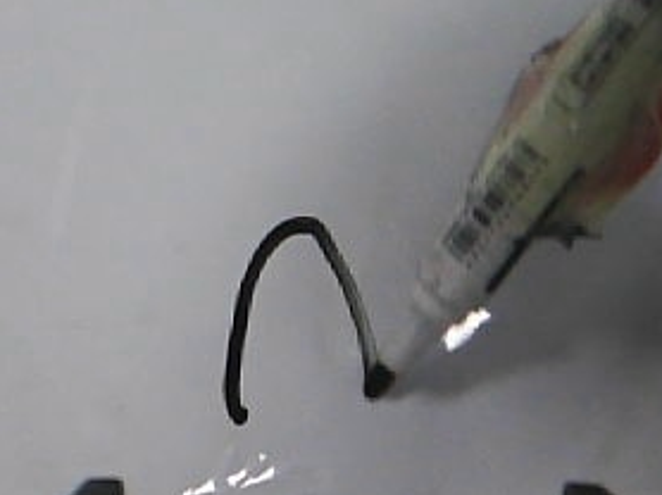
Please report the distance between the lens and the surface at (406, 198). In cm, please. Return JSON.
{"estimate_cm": 23.3}
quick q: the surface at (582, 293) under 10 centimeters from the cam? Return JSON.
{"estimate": false}
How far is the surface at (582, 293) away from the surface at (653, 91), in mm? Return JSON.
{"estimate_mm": 61}
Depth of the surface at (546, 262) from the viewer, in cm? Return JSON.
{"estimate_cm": 24.3}
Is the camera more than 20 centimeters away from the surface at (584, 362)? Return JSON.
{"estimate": true}
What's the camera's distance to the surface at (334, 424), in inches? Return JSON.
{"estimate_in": 8.3}
